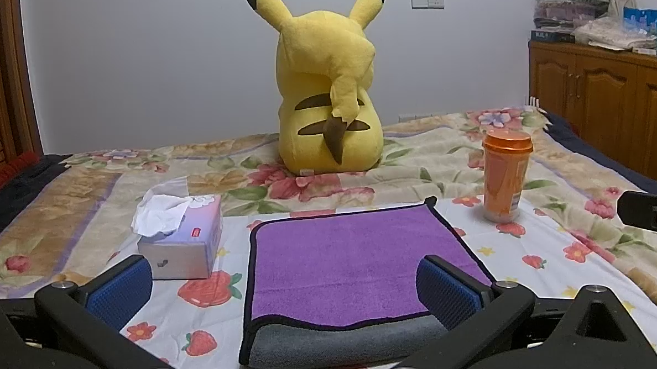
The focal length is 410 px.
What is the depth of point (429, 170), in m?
0.84
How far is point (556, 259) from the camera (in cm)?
45.4
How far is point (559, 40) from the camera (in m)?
1.58
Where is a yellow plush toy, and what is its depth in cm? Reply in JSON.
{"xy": [330, 126], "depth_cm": 81.6}
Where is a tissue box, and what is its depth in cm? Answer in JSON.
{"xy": [183, 253], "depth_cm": 48.7}
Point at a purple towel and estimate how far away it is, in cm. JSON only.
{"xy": [327, 273], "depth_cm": 48.7}
